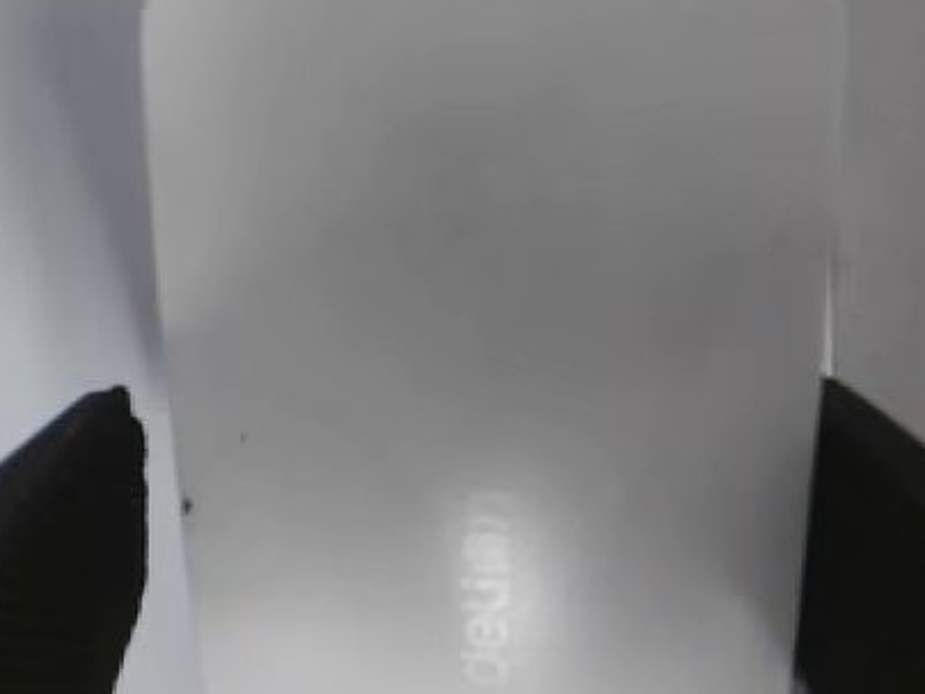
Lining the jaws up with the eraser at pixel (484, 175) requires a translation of 3mm right and 35mm up.
